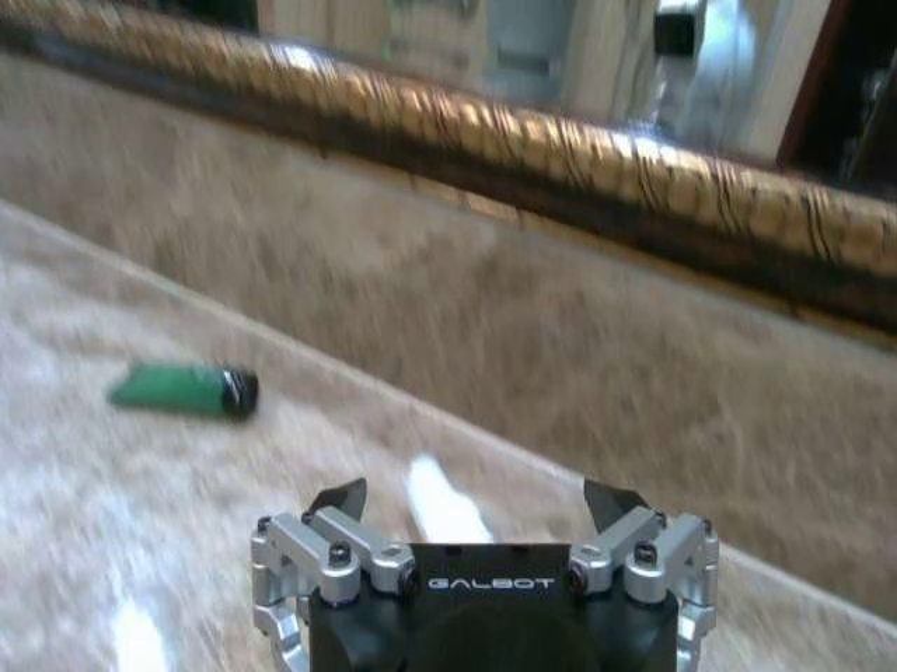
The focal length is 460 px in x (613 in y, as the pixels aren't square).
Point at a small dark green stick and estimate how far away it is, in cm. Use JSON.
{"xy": [182, 392], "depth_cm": 31.8}
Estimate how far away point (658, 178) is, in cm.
23.5
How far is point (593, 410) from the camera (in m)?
0.306
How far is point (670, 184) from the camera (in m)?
0.233
